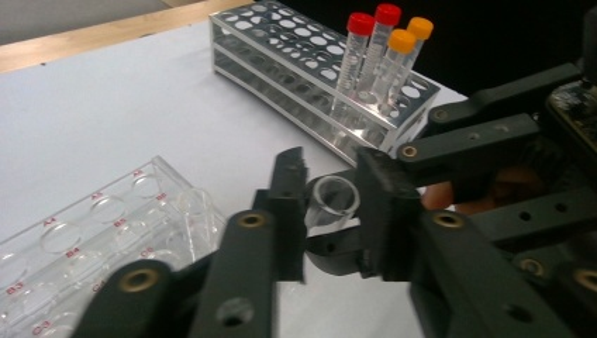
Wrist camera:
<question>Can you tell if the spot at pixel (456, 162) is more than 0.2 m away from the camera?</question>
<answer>No</answer>
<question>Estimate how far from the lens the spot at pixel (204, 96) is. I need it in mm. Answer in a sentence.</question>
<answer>The spot at pixel (204, 96) lies at roughly 357 mm from the camera.</answer>
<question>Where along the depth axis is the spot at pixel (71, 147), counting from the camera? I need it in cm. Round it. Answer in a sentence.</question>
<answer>The spot at pixel (71, 147) lies at roughly 28 cm from the camera.</answer>
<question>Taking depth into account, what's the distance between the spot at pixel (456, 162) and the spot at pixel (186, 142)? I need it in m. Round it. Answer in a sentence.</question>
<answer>The actual distance between the spot at pixel (456, 162) and the spot at pixel (186, 142) is close to 0.26 m.</answer>
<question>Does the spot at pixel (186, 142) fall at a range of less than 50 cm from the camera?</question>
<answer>Yes</answer>
